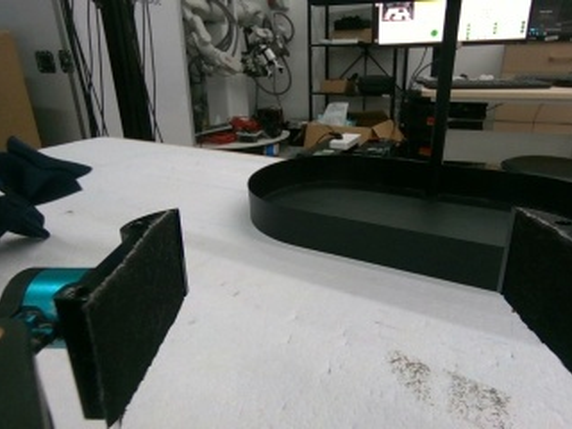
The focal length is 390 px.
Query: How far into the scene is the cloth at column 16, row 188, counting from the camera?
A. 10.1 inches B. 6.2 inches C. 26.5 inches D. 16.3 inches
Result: A. 10.1 inches
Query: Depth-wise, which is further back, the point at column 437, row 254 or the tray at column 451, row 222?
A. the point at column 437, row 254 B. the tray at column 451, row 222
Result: B. the tray at column 451, row 222
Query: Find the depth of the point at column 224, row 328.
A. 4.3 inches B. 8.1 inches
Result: B. 8.1 inches
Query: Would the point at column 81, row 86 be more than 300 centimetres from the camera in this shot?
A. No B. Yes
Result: A. No
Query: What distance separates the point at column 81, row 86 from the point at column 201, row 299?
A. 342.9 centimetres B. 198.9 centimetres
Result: B. 198.9 centimetres
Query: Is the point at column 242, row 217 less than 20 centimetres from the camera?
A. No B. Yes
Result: A. No
